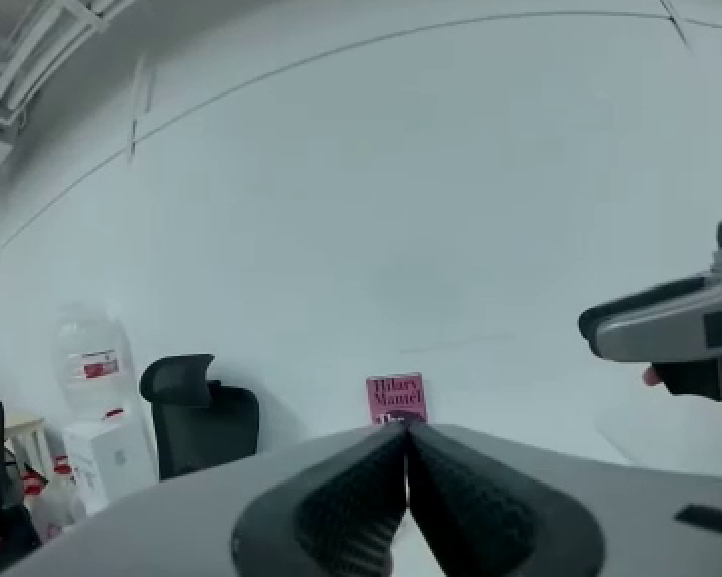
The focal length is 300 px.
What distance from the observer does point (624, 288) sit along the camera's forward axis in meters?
0.69

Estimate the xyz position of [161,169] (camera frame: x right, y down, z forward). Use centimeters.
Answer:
(-92.4, -52.5, 123.4)

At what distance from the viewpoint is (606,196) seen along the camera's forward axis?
0.70 metres

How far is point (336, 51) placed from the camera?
96.6cm

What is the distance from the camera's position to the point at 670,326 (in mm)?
110

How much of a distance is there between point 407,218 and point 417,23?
759 mm

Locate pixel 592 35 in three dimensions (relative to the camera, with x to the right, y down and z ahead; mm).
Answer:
(786, -897, 672)

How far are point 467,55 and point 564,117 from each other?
390 millimetres

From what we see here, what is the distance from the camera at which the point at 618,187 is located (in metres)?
0.69

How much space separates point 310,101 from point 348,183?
1.231ft

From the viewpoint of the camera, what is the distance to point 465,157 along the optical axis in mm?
832

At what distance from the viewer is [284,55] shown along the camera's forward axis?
3.396 ft

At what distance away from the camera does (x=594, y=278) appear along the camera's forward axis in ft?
2.37

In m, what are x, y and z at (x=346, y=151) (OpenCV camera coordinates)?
(-0.054, -0.451, 0.951)

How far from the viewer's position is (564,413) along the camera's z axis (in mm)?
749

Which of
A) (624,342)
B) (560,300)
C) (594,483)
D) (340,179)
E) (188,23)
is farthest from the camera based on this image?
(188,23)

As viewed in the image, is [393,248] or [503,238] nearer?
[503,238]

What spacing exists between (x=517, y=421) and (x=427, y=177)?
79.0 centimetres

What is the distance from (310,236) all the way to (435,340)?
0.52 m

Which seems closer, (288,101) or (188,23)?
(288,101)

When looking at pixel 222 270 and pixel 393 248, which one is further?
pixel 222 270

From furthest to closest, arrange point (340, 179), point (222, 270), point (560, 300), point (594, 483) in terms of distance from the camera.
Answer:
point (222, 270) > point (340, 179) > point (560, 300) > point (594, 483)

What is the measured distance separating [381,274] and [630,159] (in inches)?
34.38
